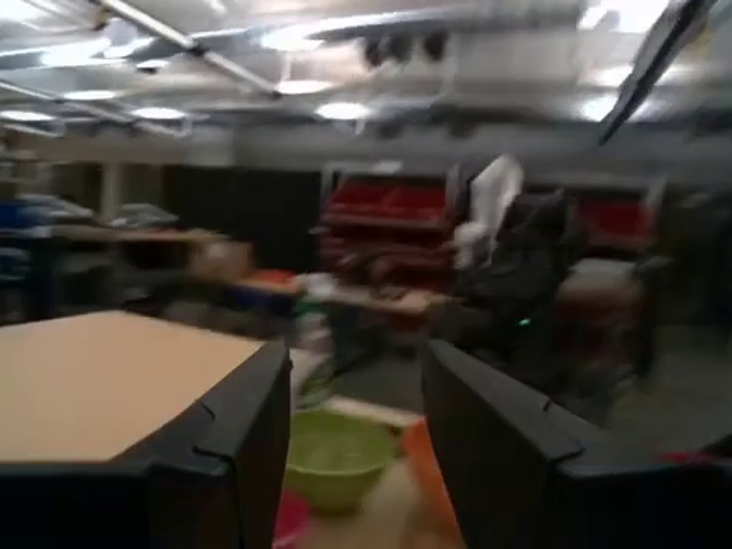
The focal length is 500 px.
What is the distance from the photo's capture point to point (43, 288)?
10.760 feet

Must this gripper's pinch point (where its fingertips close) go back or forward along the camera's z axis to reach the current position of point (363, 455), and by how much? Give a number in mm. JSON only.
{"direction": "forward", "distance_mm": 617}

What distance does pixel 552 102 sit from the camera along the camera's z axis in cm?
427.4

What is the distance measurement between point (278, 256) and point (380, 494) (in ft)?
12.408

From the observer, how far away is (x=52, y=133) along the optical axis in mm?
5047

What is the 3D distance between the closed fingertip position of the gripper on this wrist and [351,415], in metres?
0.698

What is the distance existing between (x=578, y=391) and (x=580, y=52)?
8.147 feet

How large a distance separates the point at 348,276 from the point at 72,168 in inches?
148.23

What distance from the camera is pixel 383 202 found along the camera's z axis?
3870 mm

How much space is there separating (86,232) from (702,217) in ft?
16.422

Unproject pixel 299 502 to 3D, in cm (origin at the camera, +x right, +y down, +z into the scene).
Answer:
(-7.8, 26.7, 56.8)

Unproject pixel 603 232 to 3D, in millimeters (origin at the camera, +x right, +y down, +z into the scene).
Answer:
(1678, -299, 3663)

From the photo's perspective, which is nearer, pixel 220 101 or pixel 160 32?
pixel 160 32

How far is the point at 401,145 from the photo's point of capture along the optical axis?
4848 mm

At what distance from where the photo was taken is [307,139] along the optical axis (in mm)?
5030

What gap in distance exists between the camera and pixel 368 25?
3742 millimetres

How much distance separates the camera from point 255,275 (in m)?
3.160

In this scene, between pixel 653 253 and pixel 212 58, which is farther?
pixel 212 58

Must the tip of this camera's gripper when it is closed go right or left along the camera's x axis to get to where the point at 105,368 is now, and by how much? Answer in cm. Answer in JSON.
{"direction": "left", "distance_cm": 52.1}

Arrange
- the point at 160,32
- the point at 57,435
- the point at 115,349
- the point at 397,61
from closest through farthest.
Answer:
1. the point at 57,435
2. the point at 115,349
3. the point at 160,32
4. the point at 397,61

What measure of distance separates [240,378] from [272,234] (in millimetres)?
4405

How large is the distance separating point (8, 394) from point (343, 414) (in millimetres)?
557

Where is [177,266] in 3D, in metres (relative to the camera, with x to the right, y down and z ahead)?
(-1.426, -0.064, 3.619)

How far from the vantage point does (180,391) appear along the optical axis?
865mm

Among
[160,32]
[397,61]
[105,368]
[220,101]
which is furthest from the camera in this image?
[220,101]

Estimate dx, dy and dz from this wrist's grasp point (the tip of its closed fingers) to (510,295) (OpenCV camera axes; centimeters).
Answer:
(14.4, 0.1, 40.5)

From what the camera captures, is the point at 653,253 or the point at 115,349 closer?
the point at 115,349
